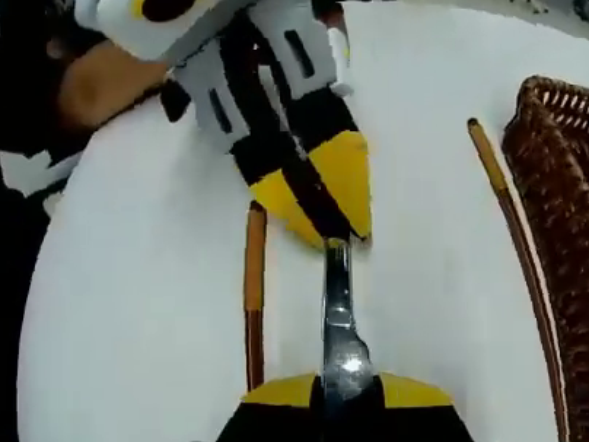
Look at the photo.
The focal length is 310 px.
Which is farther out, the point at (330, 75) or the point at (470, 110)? The point at (470, 110)
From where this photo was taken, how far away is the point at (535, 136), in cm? 12.3 centimeters
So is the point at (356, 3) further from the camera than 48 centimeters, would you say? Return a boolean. False
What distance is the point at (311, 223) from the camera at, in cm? 14.1 centimeters
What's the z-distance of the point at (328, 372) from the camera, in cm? 11.9 centimeters
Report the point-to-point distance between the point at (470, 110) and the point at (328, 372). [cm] 20.6 centimeters
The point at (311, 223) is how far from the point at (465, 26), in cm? 34.1 centimeters
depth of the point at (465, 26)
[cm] 27.9 centimeters
